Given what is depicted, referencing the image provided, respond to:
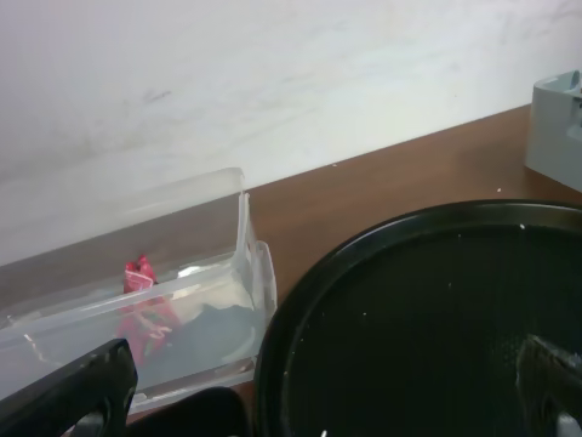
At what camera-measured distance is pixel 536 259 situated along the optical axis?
337 millimetres

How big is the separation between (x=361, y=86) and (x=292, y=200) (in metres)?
0.210

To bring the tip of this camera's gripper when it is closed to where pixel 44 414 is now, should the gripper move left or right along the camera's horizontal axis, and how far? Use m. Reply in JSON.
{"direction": "left", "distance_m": 0.050}

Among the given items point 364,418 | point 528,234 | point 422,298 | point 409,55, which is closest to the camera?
point 364,418

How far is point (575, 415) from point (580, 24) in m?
0.793

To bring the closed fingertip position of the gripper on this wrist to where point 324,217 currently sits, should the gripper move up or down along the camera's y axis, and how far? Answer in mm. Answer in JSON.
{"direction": "up", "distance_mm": 35}

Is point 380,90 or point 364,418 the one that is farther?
point 380,90

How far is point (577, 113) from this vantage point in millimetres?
389

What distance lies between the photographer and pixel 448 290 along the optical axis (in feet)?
1.103

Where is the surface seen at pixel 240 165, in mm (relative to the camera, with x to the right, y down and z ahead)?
(-76, -82, 622)

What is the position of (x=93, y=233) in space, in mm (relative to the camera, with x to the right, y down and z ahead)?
(-209, 16, 441)

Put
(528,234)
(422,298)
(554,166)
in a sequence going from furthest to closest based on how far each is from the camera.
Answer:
(554,166), (528,234), (422,298)

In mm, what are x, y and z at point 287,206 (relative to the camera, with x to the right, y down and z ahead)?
(-3, -16, 554)

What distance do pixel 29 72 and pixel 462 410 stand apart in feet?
1.975

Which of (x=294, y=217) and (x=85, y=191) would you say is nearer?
(x=294, y=217)

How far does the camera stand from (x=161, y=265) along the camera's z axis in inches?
18.55

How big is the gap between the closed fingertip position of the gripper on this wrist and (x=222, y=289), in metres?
0.189

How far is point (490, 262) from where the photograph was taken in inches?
13.81

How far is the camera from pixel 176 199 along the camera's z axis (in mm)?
430

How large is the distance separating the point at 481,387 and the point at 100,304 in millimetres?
259

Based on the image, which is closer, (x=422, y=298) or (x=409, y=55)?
(x=422, y=298)

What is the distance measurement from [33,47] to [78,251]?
0.874 ft

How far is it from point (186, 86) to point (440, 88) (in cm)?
39.7

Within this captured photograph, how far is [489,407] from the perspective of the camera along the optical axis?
239mm

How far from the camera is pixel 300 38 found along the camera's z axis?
0.557 meters

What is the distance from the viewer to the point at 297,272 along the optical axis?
42.1 cm

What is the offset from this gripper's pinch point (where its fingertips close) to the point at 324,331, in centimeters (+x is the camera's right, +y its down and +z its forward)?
(2.1, 6.2, 23.8)
